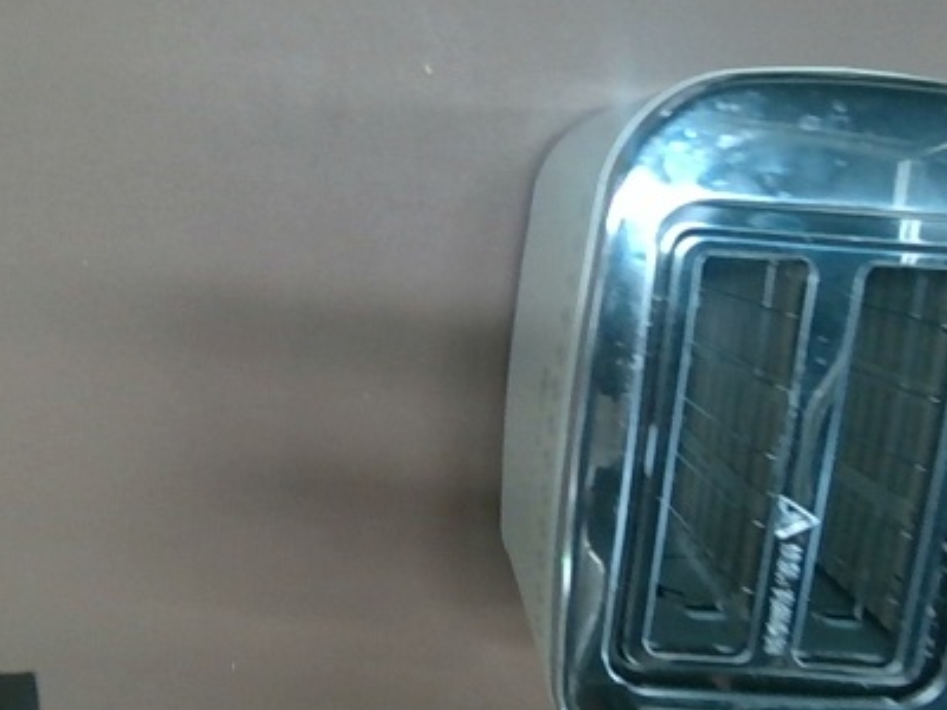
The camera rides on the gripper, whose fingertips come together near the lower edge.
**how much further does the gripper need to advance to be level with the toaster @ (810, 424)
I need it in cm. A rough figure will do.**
14 centimeters

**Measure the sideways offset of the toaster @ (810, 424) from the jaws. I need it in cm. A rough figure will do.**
right: 15 centimeters

